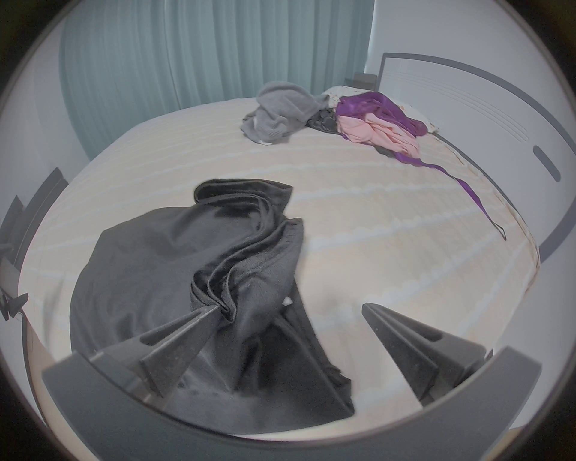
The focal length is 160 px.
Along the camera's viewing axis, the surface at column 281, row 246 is 13 centimeters out.
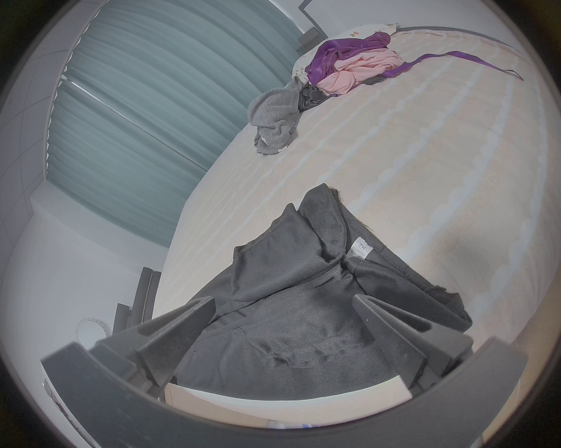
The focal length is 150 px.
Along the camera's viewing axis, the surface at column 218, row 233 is 40 centimeters out.
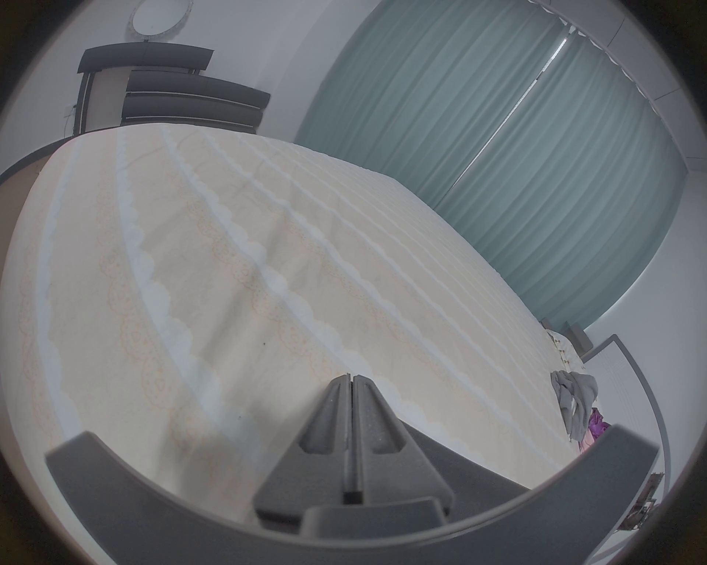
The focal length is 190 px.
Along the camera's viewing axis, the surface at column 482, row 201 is 116 centimeters out.
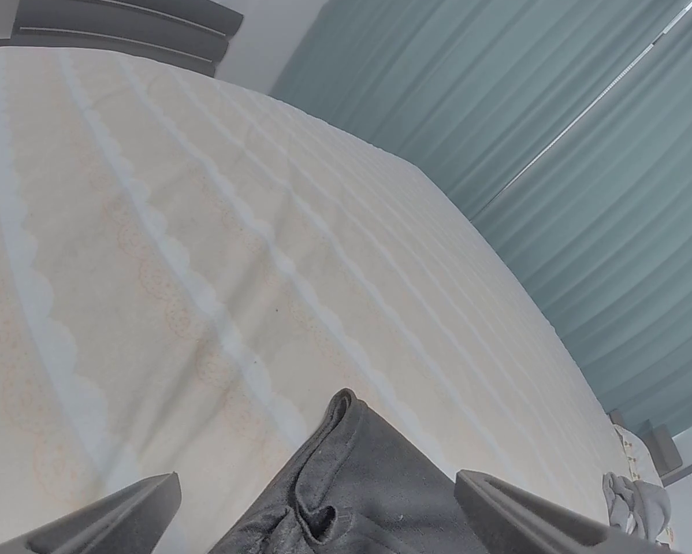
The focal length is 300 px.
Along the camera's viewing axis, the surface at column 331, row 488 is 12 centimeters out.
